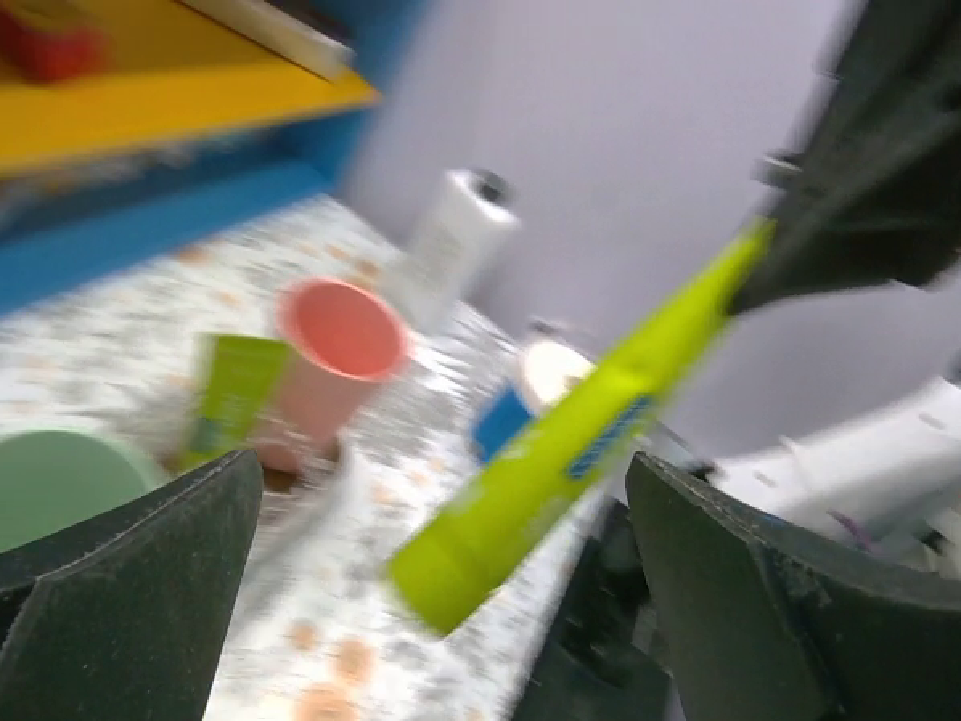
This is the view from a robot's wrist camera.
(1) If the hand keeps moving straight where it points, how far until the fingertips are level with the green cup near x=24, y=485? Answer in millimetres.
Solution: Around 62 millimetres to go.
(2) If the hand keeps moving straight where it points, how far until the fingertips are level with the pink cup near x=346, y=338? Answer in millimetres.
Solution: Around 240 millimetres to go.
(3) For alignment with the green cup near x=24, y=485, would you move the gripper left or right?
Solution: I'd say left.
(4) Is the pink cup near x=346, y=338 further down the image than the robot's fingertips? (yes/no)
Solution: No.
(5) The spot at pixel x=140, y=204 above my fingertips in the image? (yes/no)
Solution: Yes.
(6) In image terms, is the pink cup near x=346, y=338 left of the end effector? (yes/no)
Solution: Yes
